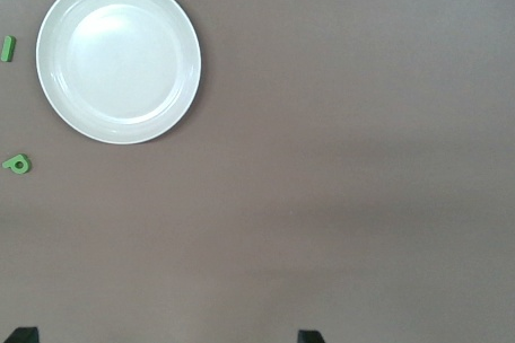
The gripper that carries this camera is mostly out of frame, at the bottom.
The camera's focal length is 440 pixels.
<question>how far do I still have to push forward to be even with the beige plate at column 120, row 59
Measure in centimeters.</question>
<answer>40.5</answer>
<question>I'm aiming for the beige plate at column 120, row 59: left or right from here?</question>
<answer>left</answer>
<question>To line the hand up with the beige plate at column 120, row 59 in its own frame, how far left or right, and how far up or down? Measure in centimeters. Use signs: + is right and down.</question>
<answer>[-8.7, -16.7]</answer>
